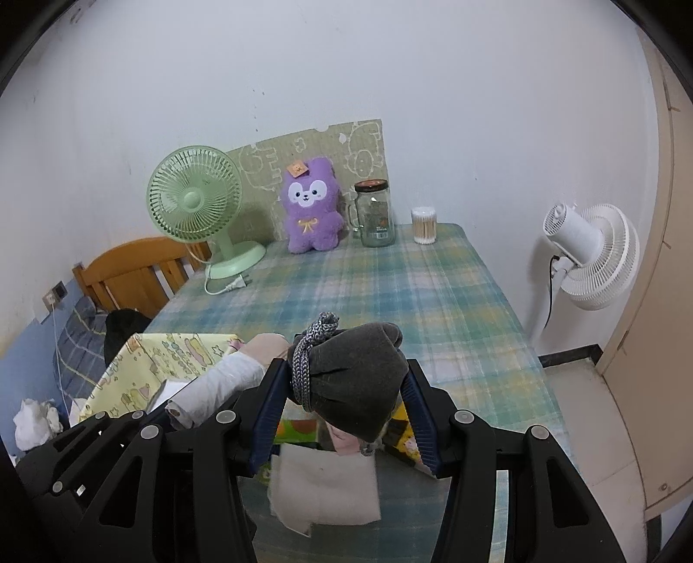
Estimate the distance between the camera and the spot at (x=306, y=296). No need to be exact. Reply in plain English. Estimated at 0.47 m.
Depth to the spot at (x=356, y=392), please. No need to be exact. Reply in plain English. Around 0.10 m.
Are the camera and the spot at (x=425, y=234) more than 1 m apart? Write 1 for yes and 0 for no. 0
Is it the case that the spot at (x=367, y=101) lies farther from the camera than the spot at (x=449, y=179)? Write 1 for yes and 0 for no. 0
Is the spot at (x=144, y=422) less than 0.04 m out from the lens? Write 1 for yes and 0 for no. 0
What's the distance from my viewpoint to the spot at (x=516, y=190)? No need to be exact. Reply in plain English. Looks like 0.56 m.
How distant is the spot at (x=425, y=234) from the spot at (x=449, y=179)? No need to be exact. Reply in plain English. Just about 0.18 m.
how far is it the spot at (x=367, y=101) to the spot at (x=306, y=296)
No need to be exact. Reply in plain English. Close to 0.47 m.
